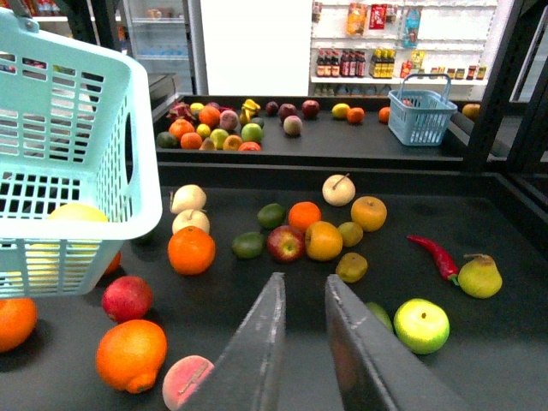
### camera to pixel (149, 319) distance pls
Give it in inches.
~23.8 inches

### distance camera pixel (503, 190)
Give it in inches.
~36.0 inches

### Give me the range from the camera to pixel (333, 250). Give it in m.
~0.729 metres

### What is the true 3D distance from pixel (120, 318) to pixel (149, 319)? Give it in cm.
~4.9 centimetres

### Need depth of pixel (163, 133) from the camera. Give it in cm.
~125.6 centimetres

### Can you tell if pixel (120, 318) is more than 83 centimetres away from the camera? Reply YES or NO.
NO

